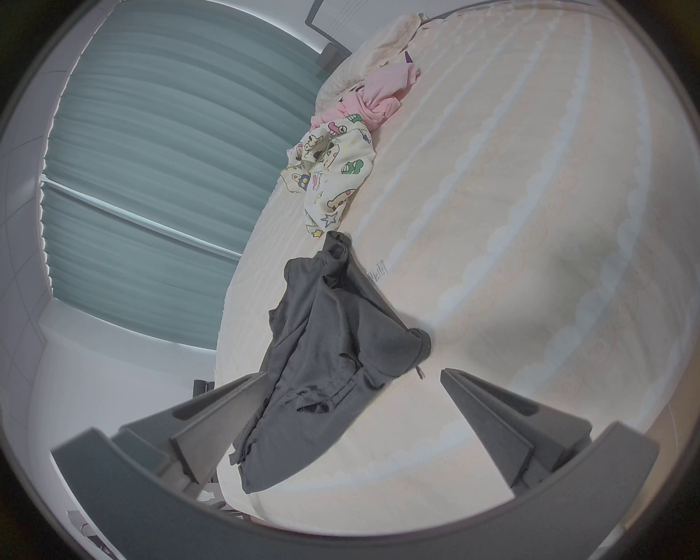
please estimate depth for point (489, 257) roughly 11.8 cm
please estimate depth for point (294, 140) roughly 129.0 cm
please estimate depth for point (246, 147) roughly 117.3 cm
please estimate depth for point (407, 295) roughly 16.5 cm
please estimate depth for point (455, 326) roughly 12.4 cm
